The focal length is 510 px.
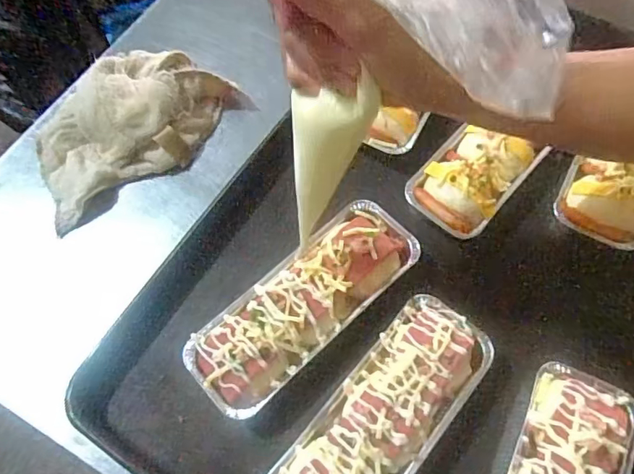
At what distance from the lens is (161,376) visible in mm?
411

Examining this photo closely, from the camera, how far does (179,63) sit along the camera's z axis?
54.2 centimetres

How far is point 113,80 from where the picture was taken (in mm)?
495

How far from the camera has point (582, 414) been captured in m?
0.353

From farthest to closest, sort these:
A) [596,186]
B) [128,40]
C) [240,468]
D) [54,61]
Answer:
[54,61], [128,40], [596,186], [240,468]

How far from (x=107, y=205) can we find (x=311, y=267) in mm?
220

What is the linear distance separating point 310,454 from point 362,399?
5.2 cm

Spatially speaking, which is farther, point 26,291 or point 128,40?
point 128,40

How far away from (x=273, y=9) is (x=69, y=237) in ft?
1.066

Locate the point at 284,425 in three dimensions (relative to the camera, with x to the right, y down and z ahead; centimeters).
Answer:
(-2.7, 15.3, 41.7)

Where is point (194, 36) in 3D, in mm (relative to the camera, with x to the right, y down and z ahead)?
(-139, -227, 583)

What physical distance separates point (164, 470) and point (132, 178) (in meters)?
0.265

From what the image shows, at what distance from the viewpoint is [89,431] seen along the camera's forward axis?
0.370 metres

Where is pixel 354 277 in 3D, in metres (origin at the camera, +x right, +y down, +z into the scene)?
(0.030, 0.032, 0.411)

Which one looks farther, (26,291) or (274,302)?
(26,291)

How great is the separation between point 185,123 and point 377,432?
33.4cm

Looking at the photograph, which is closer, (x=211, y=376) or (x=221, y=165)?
(x=211, y=376)

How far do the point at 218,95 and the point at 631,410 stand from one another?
0.449 m

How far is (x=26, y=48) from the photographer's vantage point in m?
1.108

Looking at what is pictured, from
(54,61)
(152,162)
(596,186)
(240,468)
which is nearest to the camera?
(240,468)

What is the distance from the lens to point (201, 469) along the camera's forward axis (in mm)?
382

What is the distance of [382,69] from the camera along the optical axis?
0.270m

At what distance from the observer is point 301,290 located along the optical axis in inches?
15.67
